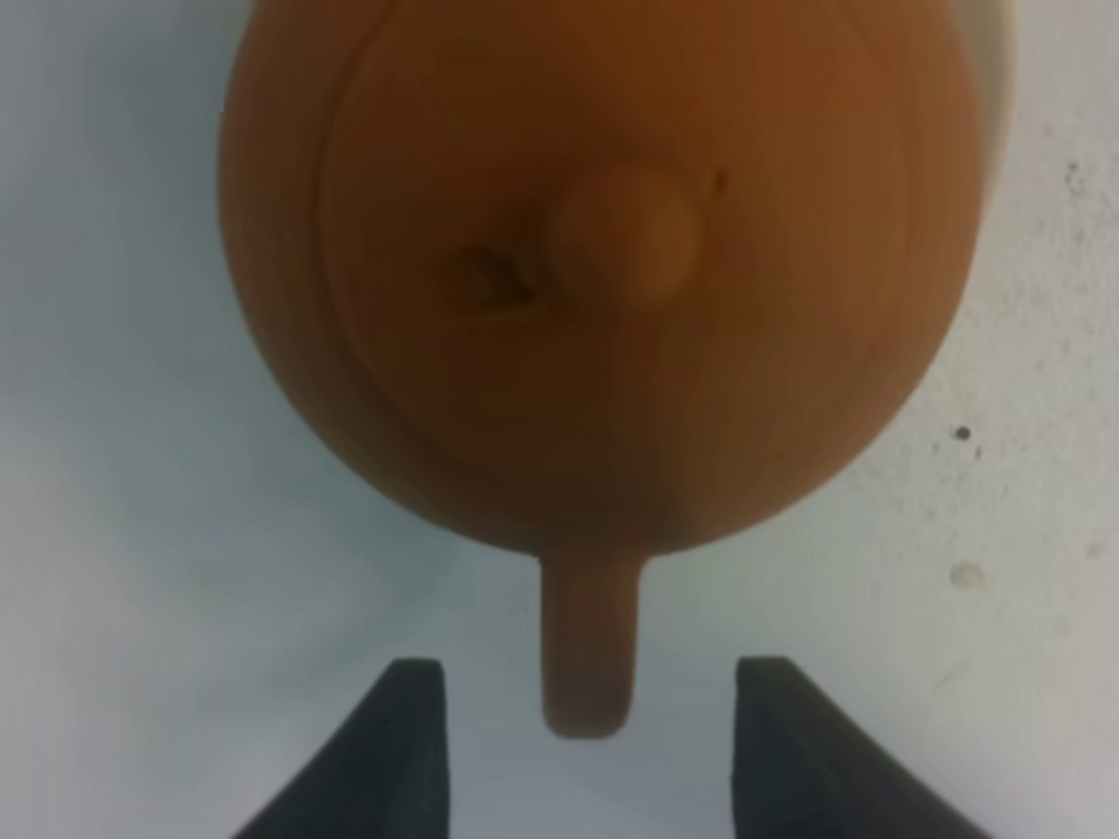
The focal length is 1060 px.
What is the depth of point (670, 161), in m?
0.103
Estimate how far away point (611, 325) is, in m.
0.107
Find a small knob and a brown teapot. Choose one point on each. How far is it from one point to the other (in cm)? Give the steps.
Small knob: pixel (623, 235), depth ≈ 10.1 cm
Brown teapot: pixel (597, 271), depth ≈ 10.2 cm
Gap across the image ≈ 0.4 cm
Depth gap = 10.2 - 10.1 = 0.1 cm
Distance = sqrt(gap across the image^2 + depth gap^2) = sqrt(0.4^2 + 0.1^2) = 0.4 cm
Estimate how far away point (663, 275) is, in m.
0.103
